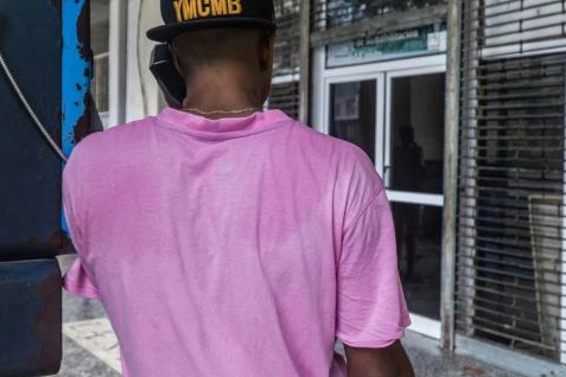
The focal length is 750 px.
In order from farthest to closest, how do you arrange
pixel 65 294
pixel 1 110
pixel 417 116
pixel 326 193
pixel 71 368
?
pixel 65 294
pixel 417 116
pixel 71 368
pixel 1 110
pixel 326 193

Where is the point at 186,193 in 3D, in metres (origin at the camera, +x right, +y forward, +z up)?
(-0.15, 1.21, -0.01)

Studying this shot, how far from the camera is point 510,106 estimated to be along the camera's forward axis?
494cm

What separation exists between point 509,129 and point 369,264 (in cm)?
410

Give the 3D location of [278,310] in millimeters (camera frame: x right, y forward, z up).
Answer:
(-7, 1198, -192)

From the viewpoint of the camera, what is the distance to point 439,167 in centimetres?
571

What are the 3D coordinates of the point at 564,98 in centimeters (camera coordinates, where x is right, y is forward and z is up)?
(177, 468, 56)

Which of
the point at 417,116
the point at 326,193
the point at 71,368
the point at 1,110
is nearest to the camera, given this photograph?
the point at 326,193

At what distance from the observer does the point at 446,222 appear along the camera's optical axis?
5.40m

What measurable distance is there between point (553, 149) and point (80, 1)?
369cm

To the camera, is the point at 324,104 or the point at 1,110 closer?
the point at 1,110

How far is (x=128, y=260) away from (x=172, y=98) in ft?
1.50

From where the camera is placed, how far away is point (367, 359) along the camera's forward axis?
126 cm

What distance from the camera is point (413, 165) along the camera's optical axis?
6.01 meters

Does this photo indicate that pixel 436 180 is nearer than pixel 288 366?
No

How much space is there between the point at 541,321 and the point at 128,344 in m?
4.06

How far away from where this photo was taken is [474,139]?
208 inches

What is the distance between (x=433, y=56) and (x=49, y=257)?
14.8ft

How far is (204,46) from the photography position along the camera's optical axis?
1.28 meters

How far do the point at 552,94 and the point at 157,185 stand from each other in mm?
3964

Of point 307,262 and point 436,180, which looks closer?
point 307,262

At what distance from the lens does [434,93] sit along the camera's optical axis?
18.9ft

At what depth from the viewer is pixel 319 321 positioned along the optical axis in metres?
1.22
